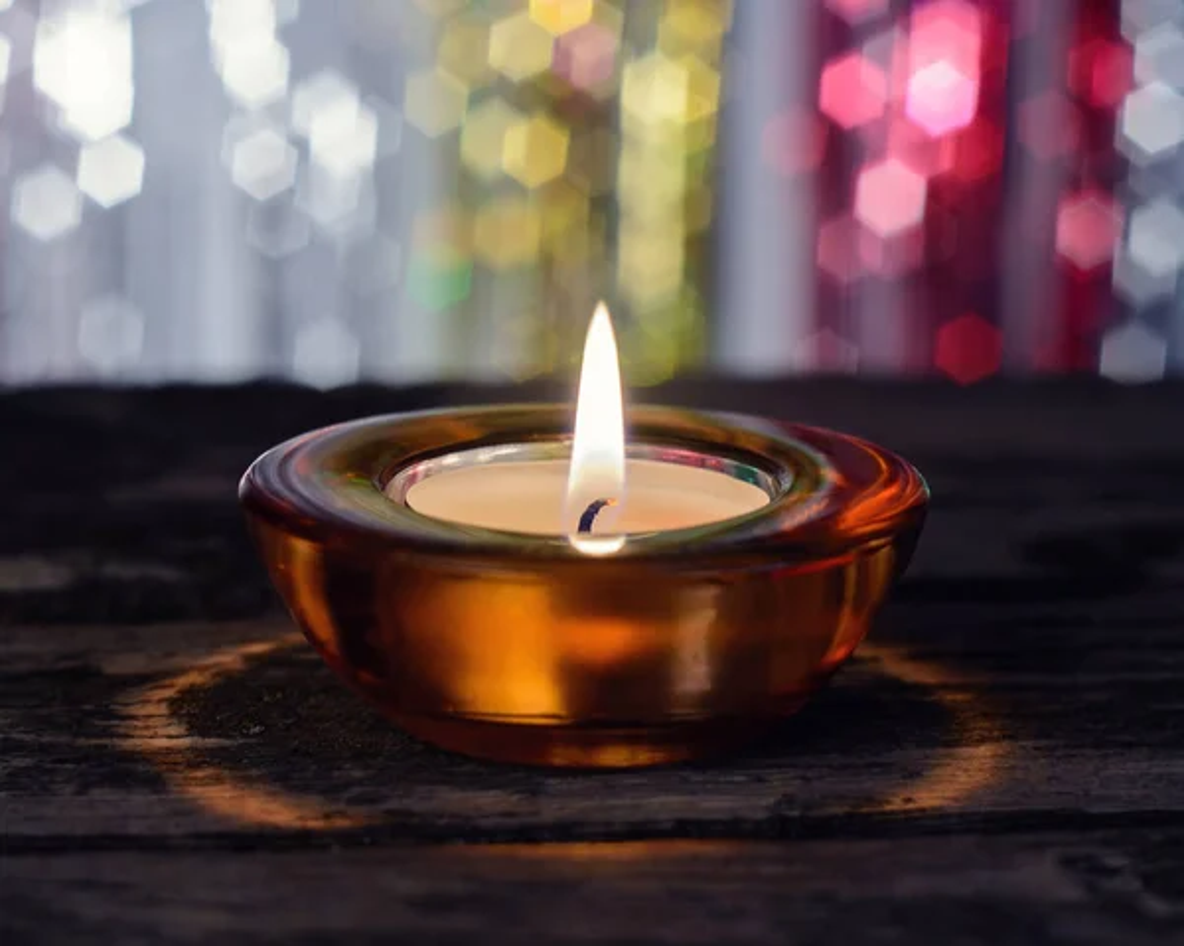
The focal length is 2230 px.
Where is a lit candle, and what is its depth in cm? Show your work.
Pixel: (587, 478)
Opposite edges: (409, 490), (756, 486)
Size in pixels = √((756 − 409)² + (490 − 486)²) = 347 px
Actual size ≈ 3.7 cm
Distance from the camera = focal length × actual size / size in pixels = 2230 × 3.7 / 347 = 23.8 cm
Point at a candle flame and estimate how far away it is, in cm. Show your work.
Pixel: (598, 445)
Opposite edges: (592, 553), (602, 303)
Size in pixels = √((602 − 592)² + (553 − 303)²) = 250 px
Actual size ≈ 2.6 cm
Distance from the camera = focal length × actual size / size in pixels = 2230 × 2.6 / 250 = 23.2 cm
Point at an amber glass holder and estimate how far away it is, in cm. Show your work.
Pixel: (573, 609)
Opposite edges: (271, 573), (887, 591)
Size in pixels = √((887 − 271)² + (591 − 573)²) = 616 px
Actual size ≈ 5.9 cm
Distance from the camera = focal length × actual size / size in pixels = 2230 × 5.9 / 616 = 21.4 cm
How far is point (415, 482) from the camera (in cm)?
23.4
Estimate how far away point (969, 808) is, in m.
0.22
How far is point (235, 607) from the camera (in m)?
0.25
